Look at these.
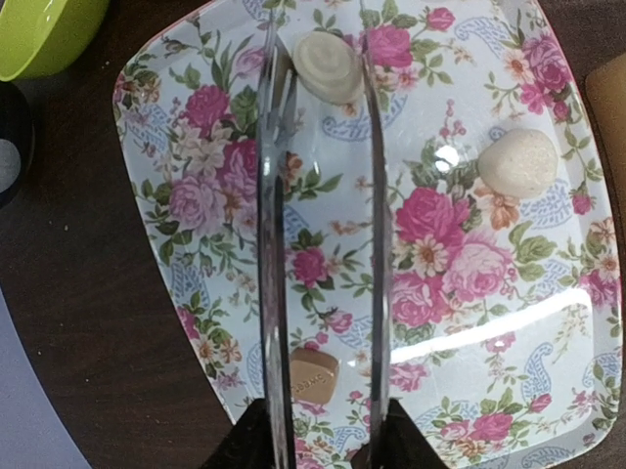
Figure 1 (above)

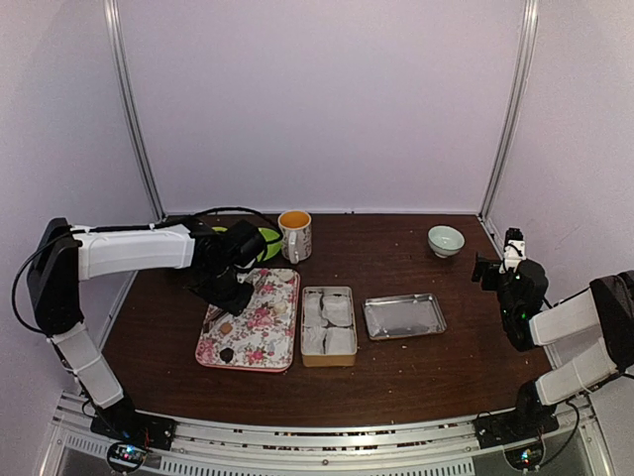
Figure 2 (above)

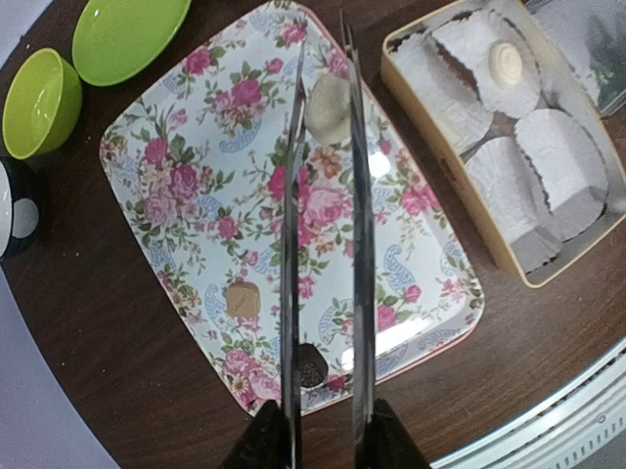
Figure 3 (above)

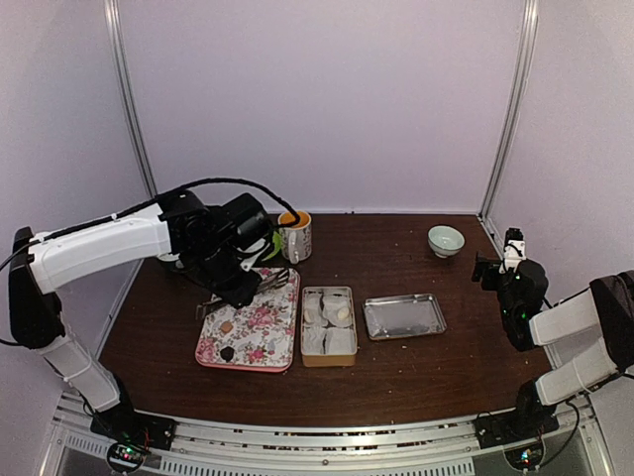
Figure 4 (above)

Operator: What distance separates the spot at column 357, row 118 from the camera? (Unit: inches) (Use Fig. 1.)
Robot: 5.4 inches
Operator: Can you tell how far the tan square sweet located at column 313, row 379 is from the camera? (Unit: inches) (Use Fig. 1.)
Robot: 6.0 inches
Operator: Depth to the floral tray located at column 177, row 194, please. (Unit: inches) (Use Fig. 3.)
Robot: 9.9 inches
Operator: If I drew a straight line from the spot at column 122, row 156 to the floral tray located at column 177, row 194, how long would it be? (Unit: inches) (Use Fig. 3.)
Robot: 2.9 inches
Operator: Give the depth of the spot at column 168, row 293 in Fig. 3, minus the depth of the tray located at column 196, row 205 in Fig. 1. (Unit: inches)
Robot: 3.5 inches
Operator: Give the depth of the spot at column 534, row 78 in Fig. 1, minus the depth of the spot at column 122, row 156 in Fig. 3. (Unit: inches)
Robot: -5.4 inches
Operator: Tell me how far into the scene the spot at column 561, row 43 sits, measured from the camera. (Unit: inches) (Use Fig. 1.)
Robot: 4.5 inches
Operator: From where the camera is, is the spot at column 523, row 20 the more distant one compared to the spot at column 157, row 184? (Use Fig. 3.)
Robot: no
